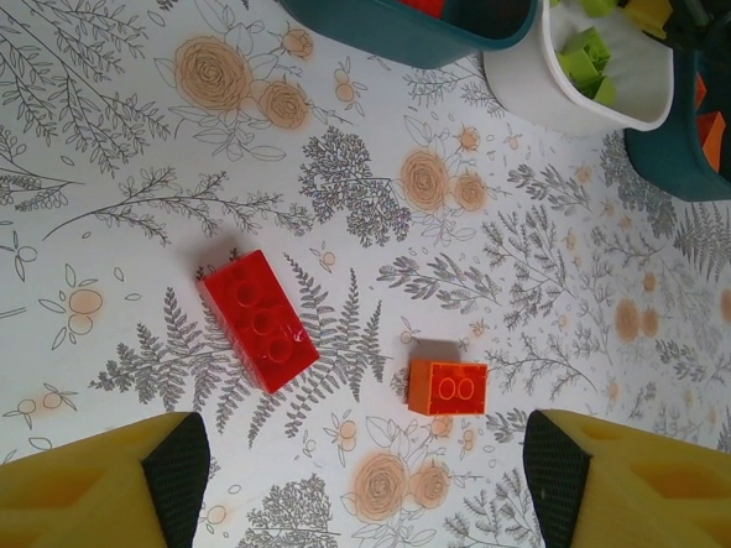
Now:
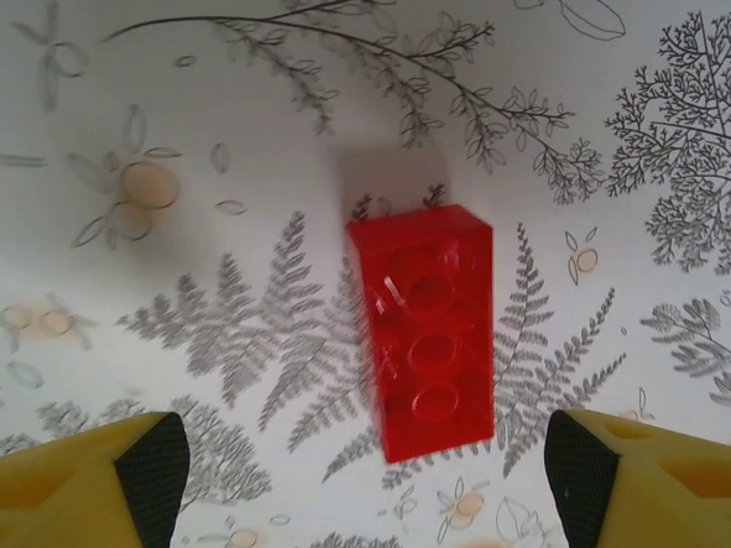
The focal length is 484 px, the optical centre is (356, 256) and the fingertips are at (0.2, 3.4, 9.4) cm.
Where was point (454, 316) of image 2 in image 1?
[265, 299]
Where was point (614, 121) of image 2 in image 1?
[303, 191]
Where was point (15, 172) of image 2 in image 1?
[10, 319]
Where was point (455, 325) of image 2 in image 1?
[268, 303]
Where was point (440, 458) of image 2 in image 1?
[312, 402]
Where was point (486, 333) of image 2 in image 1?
[287, 303]
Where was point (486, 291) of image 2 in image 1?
[275, 281]
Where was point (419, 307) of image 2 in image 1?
[246, 300]
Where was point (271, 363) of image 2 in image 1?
[186, 378]
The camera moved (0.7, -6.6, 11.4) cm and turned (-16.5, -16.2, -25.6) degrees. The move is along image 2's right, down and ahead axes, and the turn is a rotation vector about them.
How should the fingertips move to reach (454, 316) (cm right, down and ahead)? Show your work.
In image 1: (265, 299)
Lens distortion: small
Corrected for the turn = (265, 299) rotated by (16.5, 16.2, 25.6) degrees = (421, 149)
Disparity in y = 149 − 316 = -167 px
Pixels from centre = 149 − 256 = -107 px
Depth = (focal length × move down − pixels from centre × move ahead) / disparity = (484 × (-6.6) − (-107) × 11.4) / (-167) = (-3194.4 − (-1219.8)) / (-167) = -1974.6 / (-167) = 11.8 cm
Right of the camera = (x − centre x) × depth / focal length = (454 − 356) × 11.8 / 484 = 2.4 cm
Down from the camera = (y − centre y) × depth / focal length = (316 − 256) × 11.8 / 484 = 1.5 cm
Offset = (right, down, depth) − fingertips = (2.4, 1.5, 11.8) − (0.2, 3.4, 9.4) = (2.2, -1.9, 2.4) cm
Is that point where the fingertips would close? no
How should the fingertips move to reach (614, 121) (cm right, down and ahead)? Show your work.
In image 1: (303, 191)
Lens distortion: small
Corrected for the turn = (303, 191) rotated by (16.5, 16.2, 25.6) degrees = (509, 54)
Disparity in x = 509 − 614 = -105 px
Pixels from centre = 509 − 356 = 153 px
Depth = (focal length × move right − pixels from centre × move ahead) / disparity = (484 × 0.7 − 153 × 11.4) / (-105) = (338.8 − 1744.2) / (-105) = -1405.4 / (-105) = 13.4 cm
Right of the camera = (x − centre x) × depth / focal length = (614 − 356) × 13.4 / 484 = 7.1 cm
Down from the camera = (y − centre y) × depth / focal length = (121 − 256) × 13.4 / 484 = -3.7 cm
Offset = (right, down, depth) − fingertips = (7.1, -3.7, 13.4) − (0.2, 3.4, 9.4) = (6.9, -7.1, 4.0) cm
Is that point where the fingertips would close? no
